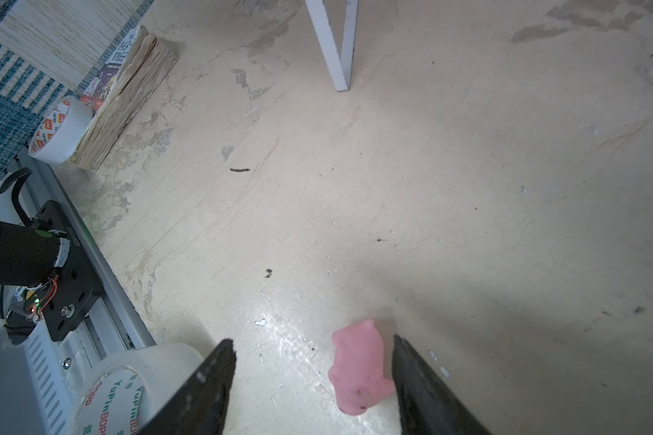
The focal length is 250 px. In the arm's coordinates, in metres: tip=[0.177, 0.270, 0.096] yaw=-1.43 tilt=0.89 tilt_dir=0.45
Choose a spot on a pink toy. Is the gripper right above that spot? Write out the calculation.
Pink toy: at (359, 368)
Where the gripper would land: (346, 341)
Error right in the image ≈ 0.007 m
Error up in the image ≈ -0.012 m
Image right, in the arm's axes = (cos(yaw), sin(yaw)) = (cos(-1.43), sin(-1.43)) = (0.140, -0.990)
Image up, in the arm's axes = (-sin(yaw), cos(yaw)) = (0.990, 0.140)
Move = error right × image right + error up × image up = 0.007 × (0.140, -0.990) + (-0.012) × (0.990, 0.140) = (-0.011, -0.009) m
Goal = tip + move = (0.177, 0.270) + (-0.011, -0.009) = (0.166, 0.261) m
Distance to move = √((-0.011)² + (-0.009)²) = 0.014 m
Lined up (within 0.02 m)? 0.014 < 0.02, so yes
